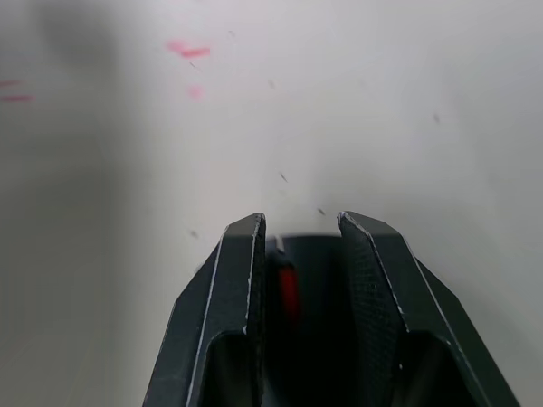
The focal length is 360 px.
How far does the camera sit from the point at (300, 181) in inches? Close to 5.3 inches.
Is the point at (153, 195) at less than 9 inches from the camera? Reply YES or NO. YES
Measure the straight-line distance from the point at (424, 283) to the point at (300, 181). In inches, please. 2.9 inches or so.
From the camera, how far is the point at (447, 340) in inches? Roughly 2.3 inches from the viewpoint.
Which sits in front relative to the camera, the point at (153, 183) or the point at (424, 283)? The point at (424, 283) is closer.
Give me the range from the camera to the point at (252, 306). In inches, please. Looks like 2.4 inches.
